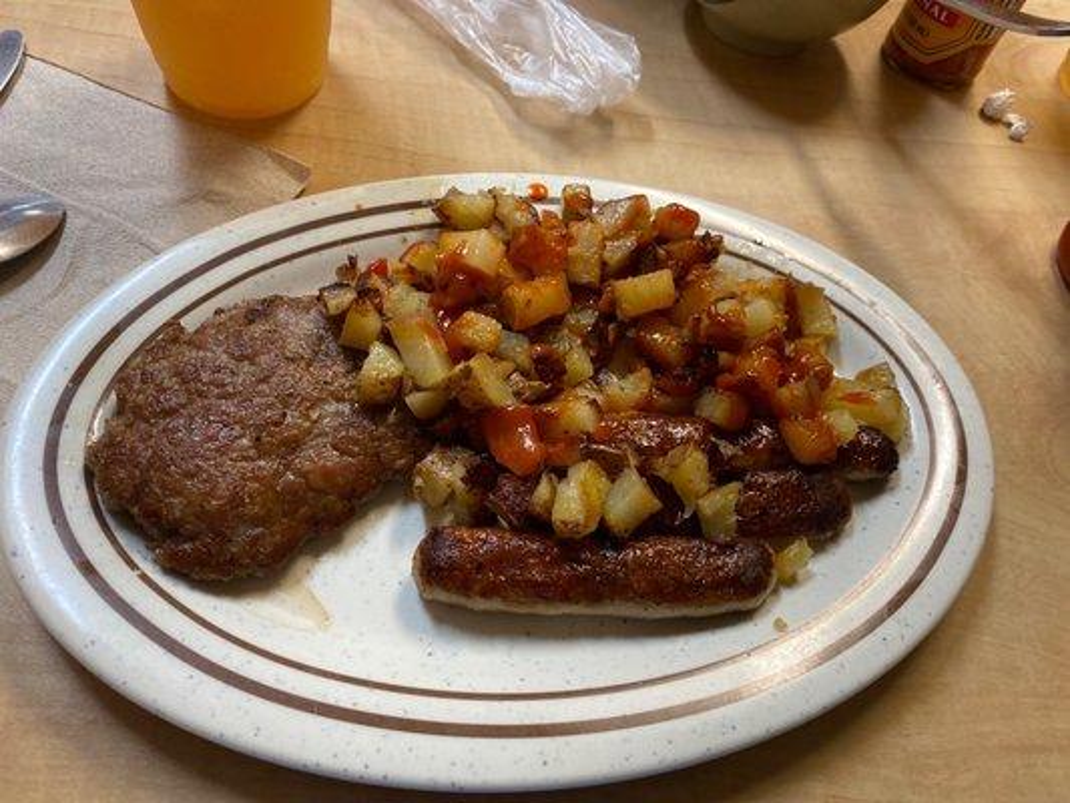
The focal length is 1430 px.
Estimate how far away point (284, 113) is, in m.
0.565
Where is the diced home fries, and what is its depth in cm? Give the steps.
Position in the image: (599, 354)
Endpoints: (326, 310), (908, 422)
Span in the image = sqrt((908 - 326)**2 + (422 - 310)**2) = 593 px
Actual span ~ 18.3 cm
Distance = focal length * actual span / span in the image = 1430 * 18.3 / 593 = 44.1 cm
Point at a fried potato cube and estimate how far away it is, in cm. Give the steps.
Position in the image: (446, 482)
Endpoints: (434, 448), (464, 522)
Span in the image = sqrt((464 - 434)**2 + (522 - 448)**2) = 80 px
Actual span ~ 2.4 cm
Distance = focal length * actual span / span in the image = 1430 * 2.4 / 80 = 42.9 cm
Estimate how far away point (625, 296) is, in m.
0.451
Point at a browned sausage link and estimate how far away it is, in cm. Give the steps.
Position in the image: (591, 571)
Endpoints: (414, 567), (771, 575)
Span in the image = sqrt((771 - 414)**2 + (575 - 567)**2) = 357 px
Actual span ~ 10.0 cm
Distance = focal length * actual span / span in the image = 1430 * 10.0 / 357 = 40.1 cm
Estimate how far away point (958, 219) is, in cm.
58.2
